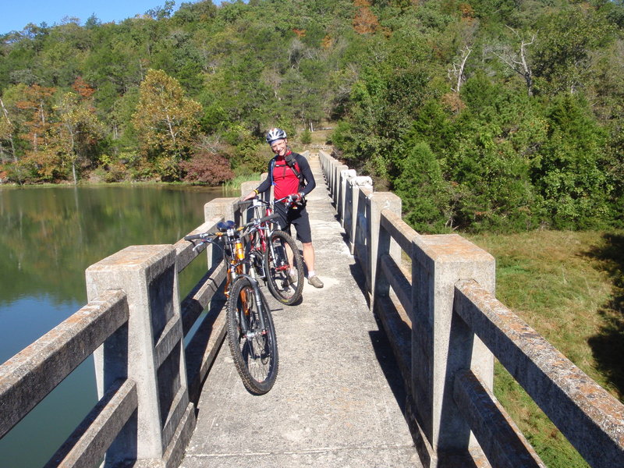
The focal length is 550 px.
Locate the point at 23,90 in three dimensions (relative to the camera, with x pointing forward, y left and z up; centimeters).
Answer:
(5466, 2879, 1437)

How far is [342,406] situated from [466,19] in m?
78.0

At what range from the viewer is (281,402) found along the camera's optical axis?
3.80 m

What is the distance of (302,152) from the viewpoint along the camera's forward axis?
4244 centimetres

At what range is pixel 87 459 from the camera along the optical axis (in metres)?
2.09

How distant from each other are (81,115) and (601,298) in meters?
46.4

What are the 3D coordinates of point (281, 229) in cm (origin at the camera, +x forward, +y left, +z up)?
(605, 34, 5)

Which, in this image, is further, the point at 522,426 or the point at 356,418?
the point at 522,426

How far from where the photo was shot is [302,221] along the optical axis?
6219mm

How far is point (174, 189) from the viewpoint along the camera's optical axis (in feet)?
128

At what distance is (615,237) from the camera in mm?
18016

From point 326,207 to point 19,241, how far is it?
1271 cm

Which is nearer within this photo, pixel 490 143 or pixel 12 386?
pixel 12 386

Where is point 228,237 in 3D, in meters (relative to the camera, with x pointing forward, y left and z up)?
(4.47, 0.68, -0.03)

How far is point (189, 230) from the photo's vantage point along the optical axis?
71.1 feet

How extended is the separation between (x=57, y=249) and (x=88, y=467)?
18.9 meters

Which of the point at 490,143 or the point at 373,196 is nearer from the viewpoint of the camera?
the point at 373,196

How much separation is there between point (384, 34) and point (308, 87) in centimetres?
2282

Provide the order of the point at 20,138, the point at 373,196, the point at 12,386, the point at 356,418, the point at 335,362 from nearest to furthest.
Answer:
the point at 12,386, the point at 356,418, the point at 335,362, the point at 373,196, the point at 20,138

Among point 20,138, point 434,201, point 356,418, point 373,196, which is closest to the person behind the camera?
point 356,418

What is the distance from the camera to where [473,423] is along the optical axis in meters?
2.45

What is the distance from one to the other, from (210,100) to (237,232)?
160 feet

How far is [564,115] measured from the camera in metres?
24.5
